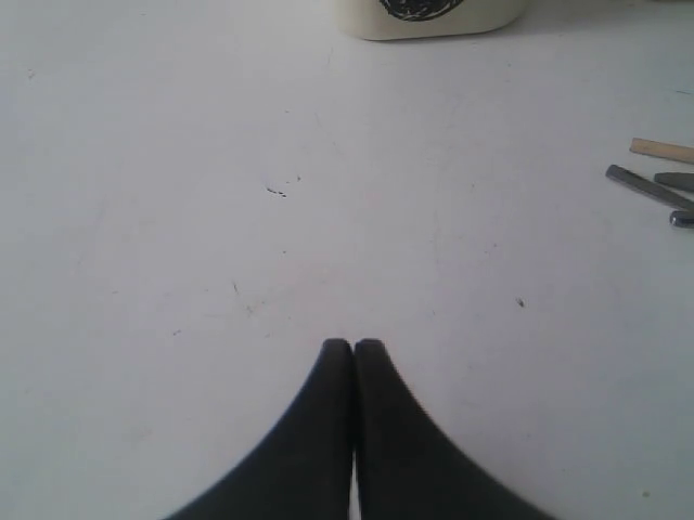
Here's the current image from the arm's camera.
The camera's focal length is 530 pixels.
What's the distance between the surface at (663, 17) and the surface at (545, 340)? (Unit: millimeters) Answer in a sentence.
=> The surface at (663, 17) and the surface at (545, 340) sit about 309 millimetres from each other.
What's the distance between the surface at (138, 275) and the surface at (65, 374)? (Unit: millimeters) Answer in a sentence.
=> The surface at (138, 275) and the surface at (65, 374) sit about 58 millimetres from each other.
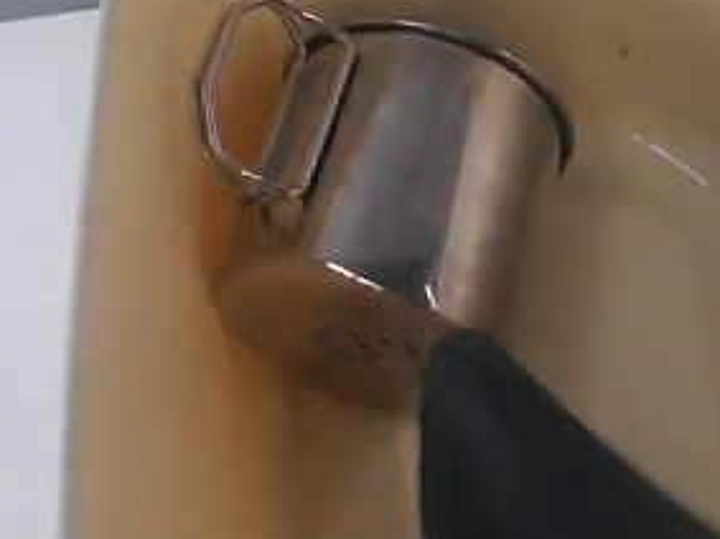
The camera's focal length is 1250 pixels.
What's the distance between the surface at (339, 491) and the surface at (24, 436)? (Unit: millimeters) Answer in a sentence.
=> The surface at (339, 491) and the surface at (24, 436) sit about 96 millimetres from each other.
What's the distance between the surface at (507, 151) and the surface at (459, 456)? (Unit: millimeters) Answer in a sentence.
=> The surface at (507, 151) and the surface at (459, 456) sit about 221 millimetres from each other.
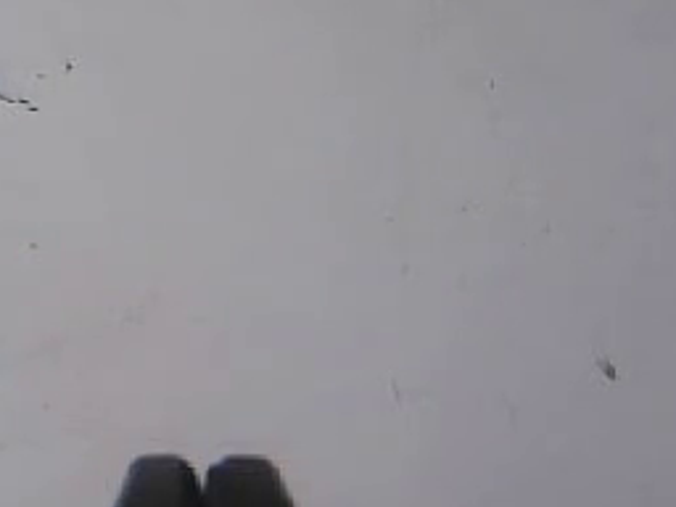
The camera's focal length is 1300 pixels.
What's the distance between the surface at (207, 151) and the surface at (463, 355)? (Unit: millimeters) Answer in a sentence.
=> The surface at (207, 151) and the surface at (463, 355) sit about 77 millimetres from each other.
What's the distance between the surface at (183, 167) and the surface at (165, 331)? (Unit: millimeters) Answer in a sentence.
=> The surface at (183, 167) and the surface at (165, 331) sit about 46 millimetres from each other.
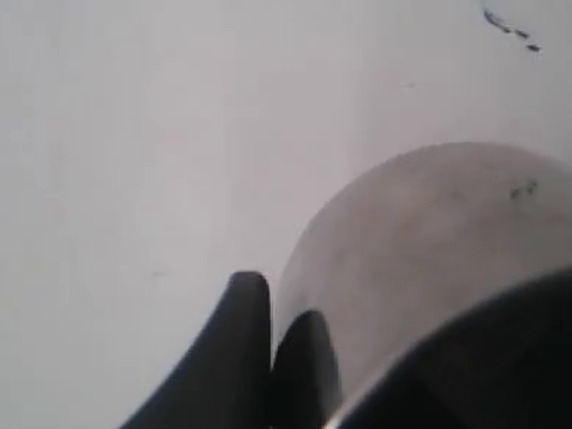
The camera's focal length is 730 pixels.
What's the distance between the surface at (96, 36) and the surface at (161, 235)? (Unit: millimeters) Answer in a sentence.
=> The surface at (96, 36) and the surface at (161, 235) sit about 54 millimetres from each other.
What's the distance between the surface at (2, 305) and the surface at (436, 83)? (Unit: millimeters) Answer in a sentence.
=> The surface at (2, 305) and the surface at (436, 83) sit about 131 millimetres from each other.
